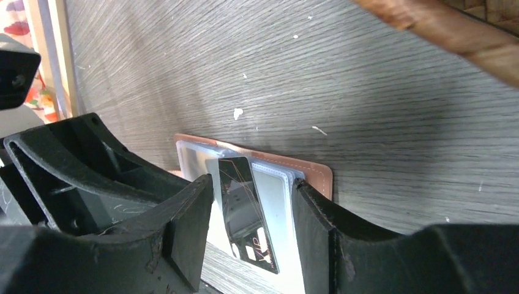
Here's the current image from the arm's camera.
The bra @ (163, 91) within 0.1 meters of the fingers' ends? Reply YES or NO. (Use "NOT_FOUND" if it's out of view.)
NOT_FOUND
